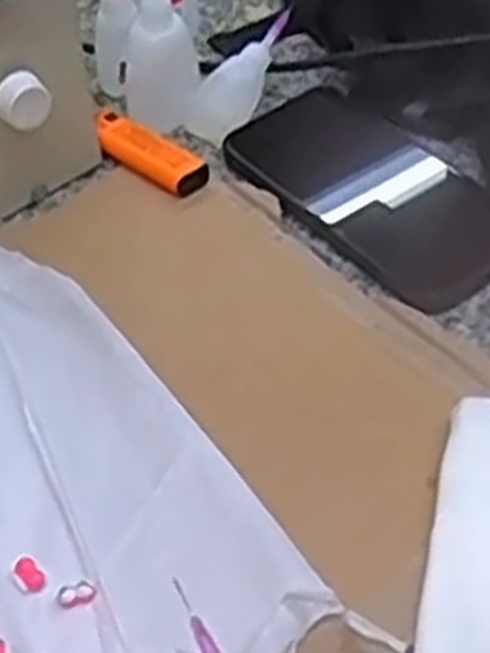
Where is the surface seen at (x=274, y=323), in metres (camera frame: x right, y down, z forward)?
(0.013, -0.001, 0.516)

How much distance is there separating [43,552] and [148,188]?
23.4 cm

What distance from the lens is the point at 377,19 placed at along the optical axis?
0.660 m

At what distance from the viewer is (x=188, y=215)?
582 mm

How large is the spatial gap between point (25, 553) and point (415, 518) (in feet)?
0.509

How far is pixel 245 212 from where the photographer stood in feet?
1.922

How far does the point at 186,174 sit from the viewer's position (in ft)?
1.945

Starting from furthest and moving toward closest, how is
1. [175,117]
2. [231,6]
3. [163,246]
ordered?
1. [231,6]
2. [175,117]
3. [163,246]

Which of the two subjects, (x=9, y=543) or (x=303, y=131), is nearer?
(x=9, y=543)

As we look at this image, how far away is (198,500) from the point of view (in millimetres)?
443

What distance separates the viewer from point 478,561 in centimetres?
42.8

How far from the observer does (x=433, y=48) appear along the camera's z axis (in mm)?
621

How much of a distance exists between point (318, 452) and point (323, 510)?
1.14 inches

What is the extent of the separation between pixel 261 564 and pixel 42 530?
90mm

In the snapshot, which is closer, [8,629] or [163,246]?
[8,629]

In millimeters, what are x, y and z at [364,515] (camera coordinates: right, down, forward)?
(47, 75, 444)

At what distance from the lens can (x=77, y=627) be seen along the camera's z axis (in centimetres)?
41.2

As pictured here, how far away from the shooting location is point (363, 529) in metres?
0.439

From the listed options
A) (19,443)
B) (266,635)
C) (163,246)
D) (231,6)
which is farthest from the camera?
(231,6)

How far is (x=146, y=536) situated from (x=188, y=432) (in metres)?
0.052

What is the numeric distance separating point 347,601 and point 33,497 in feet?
0.442

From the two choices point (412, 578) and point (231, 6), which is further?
point (231, 6)

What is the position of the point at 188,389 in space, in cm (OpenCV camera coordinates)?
(-2.5, 2.7, 48.1)
